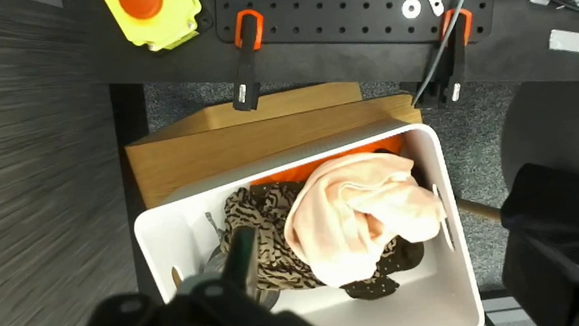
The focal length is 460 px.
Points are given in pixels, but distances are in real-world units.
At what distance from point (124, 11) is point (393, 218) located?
386mm

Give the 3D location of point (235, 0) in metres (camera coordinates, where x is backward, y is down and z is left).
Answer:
(-0.515, -0.177, 0.059)

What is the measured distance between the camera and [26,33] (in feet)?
2.462

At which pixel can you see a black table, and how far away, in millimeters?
(331, 61), 534 millimeters

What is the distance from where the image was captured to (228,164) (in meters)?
0.692

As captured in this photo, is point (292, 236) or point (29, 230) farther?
point (29, 230)

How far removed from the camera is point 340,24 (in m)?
0.519

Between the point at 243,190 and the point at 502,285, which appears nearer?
the point at 243,190

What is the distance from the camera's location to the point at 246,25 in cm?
51.0

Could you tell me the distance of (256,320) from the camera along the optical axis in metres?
0.096

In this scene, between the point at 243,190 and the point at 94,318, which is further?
the point at 243,190

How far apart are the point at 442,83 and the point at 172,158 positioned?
1.294ft

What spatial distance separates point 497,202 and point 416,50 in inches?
39.36

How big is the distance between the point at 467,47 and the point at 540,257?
17.24 inches

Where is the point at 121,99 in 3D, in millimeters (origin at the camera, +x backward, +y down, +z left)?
(-1138, -154, 407)

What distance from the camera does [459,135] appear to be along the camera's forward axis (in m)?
1.334

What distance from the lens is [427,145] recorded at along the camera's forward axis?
1.818ft

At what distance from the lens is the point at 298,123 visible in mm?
675
